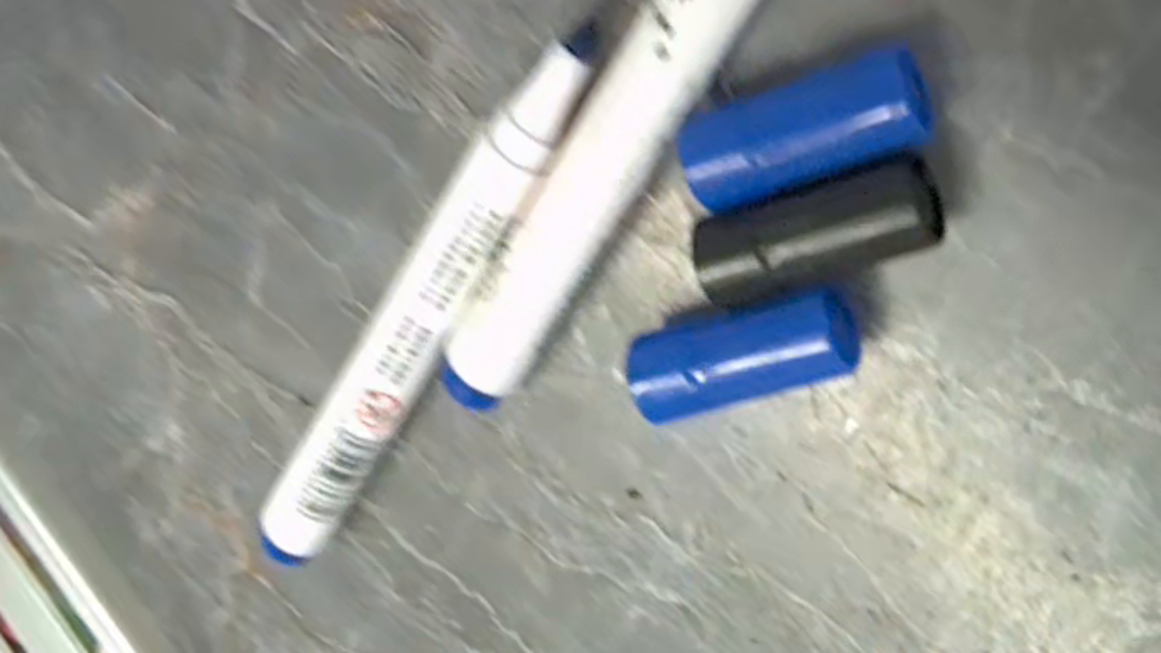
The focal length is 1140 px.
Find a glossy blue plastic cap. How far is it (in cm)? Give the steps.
Pixel: (807, 125)
Opposite edges: (682, 171), (928, 89)
Span in the image = sqrt((928 - 682)^2 + (171 - 89)^2) = 259 px
Real span ≈ 3.6 cm
Depth = focal length * real span / span in the image = 1140 * 3.6 / 259 = 15.8 cm
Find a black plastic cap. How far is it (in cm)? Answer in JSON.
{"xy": [815, 230], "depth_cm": 15.8}
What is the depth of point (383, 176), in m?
0.212
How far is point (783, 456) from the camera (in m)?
0.179
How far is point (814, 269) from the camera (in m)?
0.160
